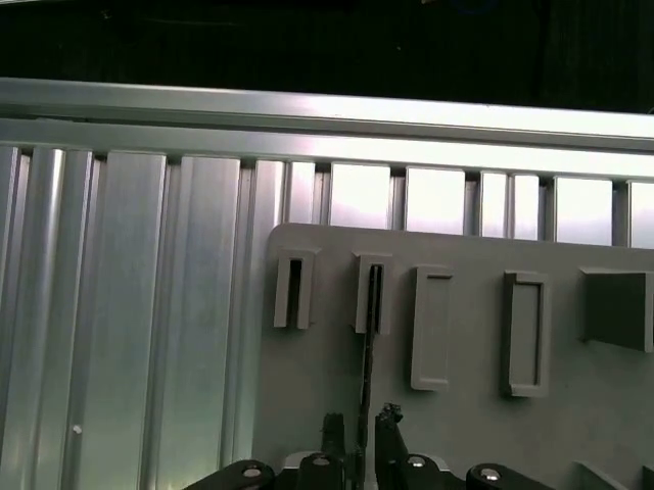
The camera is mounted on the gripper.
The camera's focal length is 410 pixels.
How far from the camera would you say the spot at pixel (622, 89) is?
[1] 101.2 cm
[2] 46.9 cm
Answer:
[1] 101.2 cm
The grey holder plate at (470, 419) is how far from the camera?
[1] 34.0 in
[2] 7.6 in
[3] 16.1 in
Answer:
[2] 7.6 in
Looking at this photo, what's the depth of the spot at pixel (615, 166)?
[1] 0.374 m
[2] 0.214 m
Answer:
[2] 0.214 m
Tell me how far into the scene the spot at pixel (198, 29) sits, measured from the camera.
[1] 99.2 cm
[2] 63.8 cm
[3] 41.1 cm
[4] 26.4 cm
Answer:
[1] 99.2 cm
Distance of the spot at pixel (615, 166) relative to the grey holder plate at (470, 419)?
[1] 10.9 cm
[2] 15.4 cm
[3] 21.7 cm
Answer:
[2] 15.4 cm
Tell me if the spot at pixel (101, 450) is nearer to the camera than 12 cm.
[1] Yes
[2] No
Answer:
[2] No
